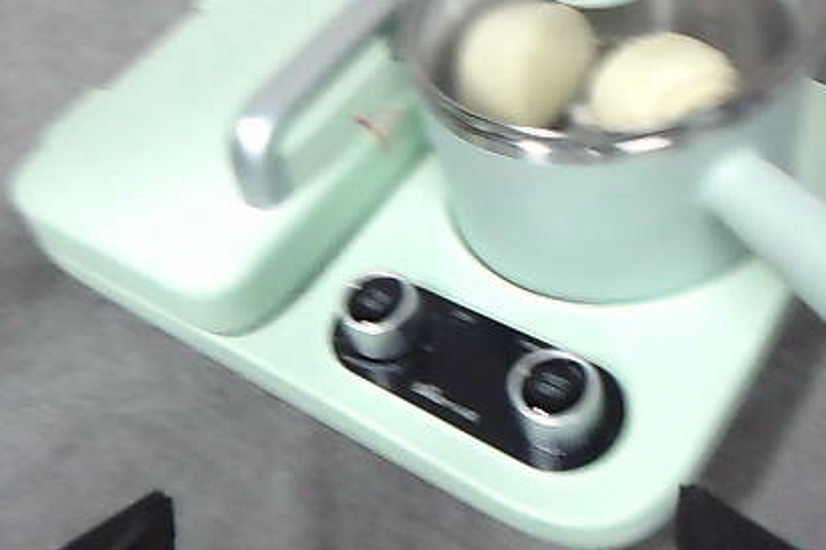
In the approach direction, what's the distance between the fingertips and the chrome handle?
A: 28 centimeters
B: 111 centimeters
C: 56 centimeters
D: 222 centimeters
A
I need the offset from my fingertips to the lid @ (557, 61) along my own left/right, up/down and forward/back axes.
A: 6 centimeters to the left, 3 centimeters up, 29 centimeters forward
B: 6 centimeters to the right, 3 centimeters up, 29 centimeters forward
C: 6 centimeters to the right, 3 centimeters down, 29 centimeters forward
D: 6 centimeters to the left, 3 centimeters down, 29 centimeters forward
B
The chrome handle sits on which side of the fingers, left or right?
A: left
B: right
A
